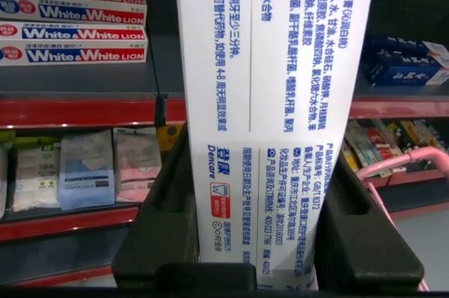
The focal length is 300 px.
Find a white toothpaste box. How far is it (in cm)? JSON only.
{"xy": [5, 43], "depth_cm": 36.1}
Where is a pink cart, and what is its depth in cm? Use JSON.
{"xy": [430, 153], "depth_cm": 59.8}
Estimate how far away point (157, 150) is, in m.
0.811
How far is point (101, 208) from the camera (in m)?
0.720
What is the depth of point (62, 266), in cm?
99.6
